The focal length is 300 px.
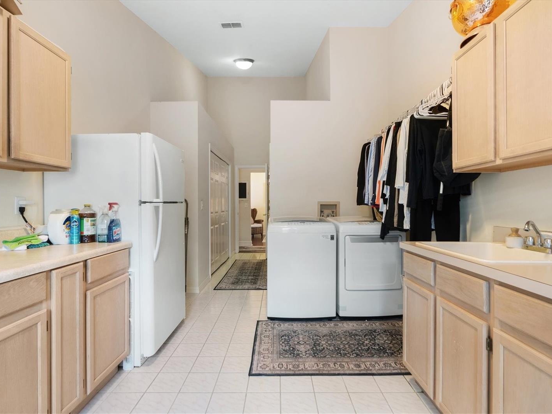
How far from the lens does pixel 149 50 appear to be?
144 inches

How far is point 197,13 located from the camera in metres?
3.50

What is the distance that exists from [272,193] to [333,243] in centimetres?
124

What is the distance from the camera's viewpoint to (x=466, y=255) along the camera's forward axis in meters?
1.32

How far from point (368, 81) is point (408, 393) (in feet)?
11.3

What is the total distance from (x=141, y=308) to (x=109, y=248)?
1.82 feet

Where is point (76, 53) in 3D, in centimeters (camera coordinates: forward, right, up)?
(244, -162, 126)

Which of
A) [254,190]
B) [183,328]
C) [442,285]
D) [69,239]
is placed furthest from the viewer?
[254,190]

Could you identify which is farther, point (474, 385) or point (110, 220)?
point (110, 220)

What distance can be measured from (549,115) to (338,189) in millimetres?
2694

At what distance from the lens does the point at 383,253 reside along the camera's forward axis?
292 centimetres

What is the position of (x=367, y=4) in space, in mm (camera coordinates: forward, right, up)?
(3302, 1026, 2271)

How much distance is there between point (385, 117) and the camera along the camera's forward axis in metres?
3.84

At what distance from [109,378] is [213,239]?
9.66ft

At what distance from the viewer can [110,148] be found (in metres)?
2.10

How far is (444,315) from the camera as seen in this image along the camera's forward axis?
144 cm

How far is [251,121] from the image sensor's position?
5902 millimetres

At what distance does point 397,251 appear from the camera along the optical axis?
2946 mm

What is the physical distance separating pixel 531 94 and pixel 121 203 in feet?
7.88

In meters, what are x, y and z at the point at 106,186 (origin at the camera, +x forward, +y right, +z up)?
(2.10, -1.19, 0.14)

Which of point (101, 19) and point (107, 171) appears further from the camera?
point (101, 19)

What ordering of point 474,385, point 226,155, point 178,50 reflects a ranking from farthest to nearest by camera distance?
point 226,155
point 178,50
point 474,385

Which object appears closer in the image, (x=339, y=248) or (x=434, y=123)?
(x=434, y=123)
